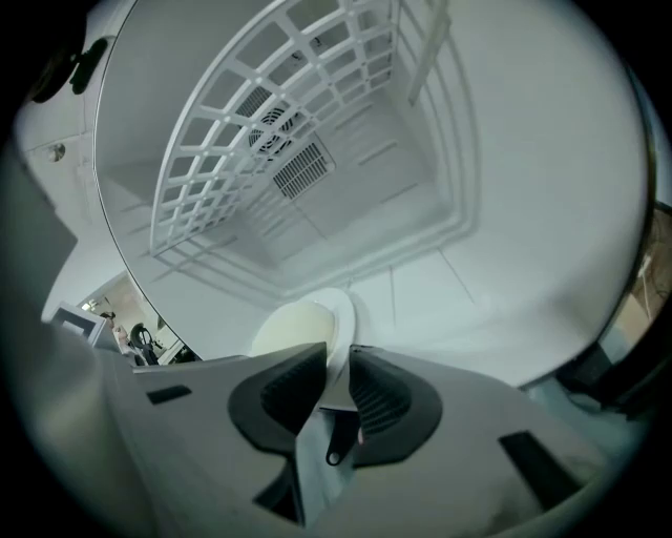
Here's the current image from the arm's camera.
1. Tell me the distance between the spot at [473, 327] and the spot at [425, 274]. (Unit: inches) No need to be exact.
3
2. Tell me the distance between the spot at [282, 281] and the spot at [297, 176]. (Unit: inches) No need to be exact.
8
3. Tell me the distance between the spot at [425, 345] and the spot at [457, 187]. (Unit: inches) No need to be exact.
7
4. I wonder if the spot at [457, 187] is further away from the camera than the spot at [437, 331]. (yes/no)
Yes
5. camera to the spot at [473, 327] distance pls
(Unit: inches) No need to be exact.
3
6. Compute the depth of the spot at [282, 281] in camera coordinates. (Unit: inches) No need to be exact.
13
